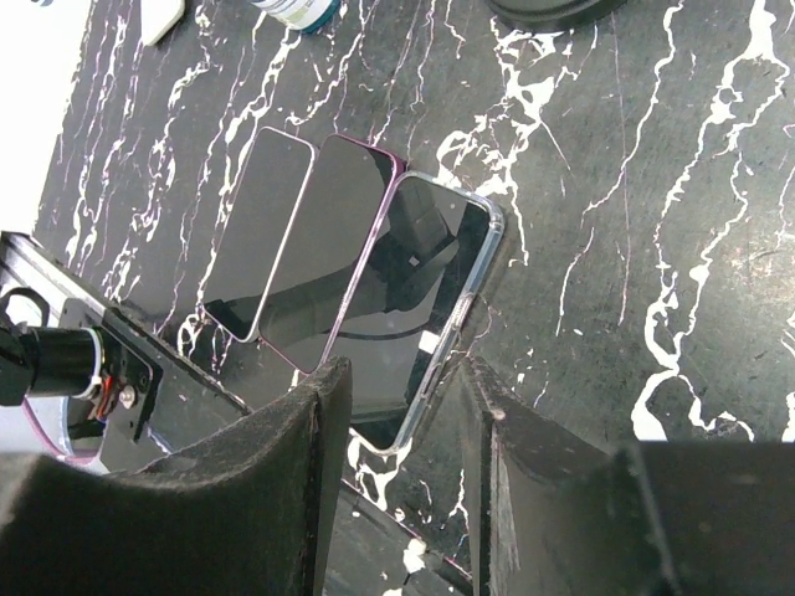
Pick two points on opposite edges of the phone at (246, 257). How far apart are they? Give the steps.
True size ≈ 14.8 cm
Edges: (223, 328), (288, 134)
Size in the image = √((288 - 223)² + (328 - 134)²) = 205 px
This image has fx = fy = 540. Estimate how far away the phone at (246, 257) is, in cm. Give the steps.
Distance = focal length × true size / size in the image = 540 × 14.8 / 205 = 39.0 cm
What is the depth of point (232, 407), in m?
0.39
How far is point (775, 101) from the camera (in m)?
0.21
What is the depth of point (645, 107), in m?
0.24
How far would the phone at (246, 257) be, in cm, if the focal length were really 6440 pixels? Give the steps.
Distance = focal length × true size / size in the image = 6440 × 14.8 / 205 = 464.9 cm
